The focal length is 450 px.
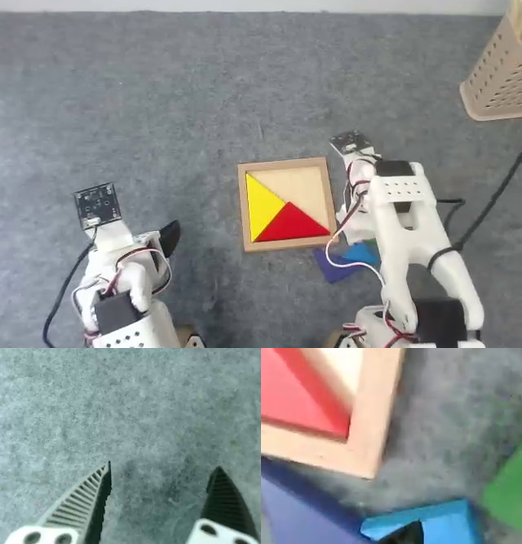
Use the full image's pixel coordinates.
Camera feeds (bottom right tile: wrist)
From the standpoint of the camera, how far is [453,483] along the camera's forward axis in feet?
0.459

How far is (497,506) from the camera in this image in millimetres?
131

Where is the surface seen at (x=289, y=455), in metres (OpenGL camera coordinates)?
(-0.029, -0.003, -0.134)

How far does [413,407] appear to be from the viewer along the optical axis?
0.430 ft

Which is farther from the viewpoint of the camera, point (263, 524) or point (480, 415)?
point (263, 524)

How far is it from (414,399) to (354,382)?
1.7cm

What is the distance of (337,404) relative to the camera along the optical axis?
129mm

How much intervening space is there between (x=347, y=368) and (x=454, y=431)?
0.035 meters

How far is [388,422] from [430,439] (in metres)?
0.016

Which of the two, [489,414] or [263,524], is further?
[263,524]

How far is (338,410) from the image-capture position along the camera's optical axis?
5.07 inches

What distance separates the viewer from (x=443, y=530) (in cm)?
13.7

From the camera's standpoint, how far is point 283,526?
5.81 inches

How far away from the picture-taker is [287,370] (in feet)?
0.397

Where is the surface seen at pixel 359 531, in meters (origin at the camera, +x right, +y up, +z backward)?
(-0.010, -0.027, -0.146)

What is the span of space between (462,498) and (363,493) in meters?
0.031
